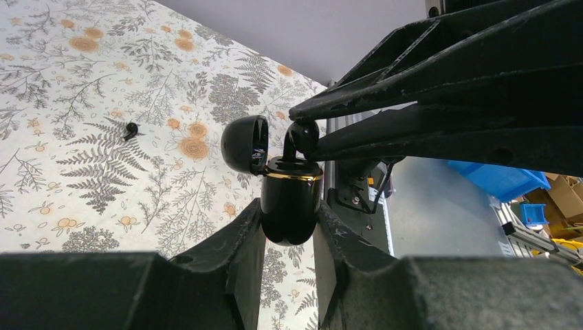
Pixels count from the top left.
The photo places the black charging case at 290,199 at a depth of 10.2 centimetres.
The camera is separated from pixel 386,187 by 62.1 centimetres.
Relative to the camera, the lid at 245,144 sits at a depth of 11.3 centimetres.
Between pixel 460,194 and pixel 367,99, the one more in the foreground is pixel 367,99.
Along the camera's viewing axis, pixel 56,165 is 35.7 centimetres out.
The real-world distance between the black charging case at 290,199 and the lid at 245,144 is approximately 2.9 centimetres.
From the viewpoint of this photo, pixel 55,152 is 36.6 centimetres away.
